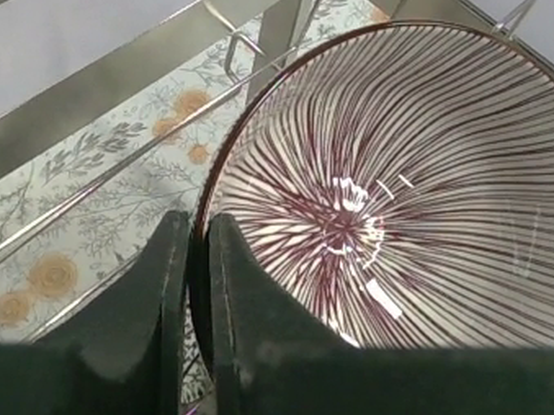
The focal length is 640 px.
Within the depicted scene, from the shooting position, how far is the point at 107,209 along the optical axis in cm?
56.3

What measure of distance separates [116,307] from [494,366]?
0.062m

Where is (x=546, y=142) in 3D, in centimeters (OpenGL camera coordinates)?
(7.1, 1.7, -17.4)

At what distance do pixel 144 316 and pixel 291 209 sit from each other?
4.10 inches

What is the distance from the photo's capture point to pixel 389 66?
166mm

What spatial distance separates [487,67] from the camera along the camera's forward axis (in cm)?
16.4

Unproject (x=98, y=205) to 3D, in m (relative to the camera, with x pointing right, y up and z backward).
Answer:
(-0.161, 0.002, -0.563)

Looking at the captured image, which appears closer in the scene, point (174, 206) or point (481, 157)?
point (481, 157)

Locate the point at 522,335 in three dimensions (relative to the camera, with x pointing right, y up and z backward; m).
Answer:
(0.067, -0.035, -0.186)

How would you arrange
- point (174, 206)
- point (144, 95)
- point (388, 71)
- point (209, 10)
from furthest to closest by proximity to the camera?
point (144, 95)
point (174, 206)
point (209, 10)
point (388, 71)

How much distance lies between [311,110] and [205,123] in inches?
18.15

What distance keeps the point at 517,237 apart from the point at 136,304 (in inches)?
5.16

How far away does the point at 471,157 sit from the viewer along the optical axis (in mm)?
185

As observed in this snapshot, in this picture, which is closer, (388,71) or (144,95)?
(388,71)

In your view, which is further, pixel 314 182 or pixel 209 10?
pixel 209 10

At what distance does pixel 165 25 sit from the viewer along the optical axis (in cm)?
20.6

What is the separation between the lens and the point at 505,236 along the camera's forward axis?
0.189 m

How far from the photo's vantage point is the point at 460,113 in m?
0.178

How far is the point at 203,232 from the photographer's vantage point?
13.5 cm

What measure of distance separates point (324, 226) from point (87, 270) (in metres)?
0.389

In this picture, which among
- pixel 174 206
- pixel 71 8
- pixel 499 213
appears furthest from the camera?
pixel 174 206

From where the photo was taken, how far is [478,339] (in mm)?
190

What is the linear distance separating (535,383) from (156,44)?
0.622 ft
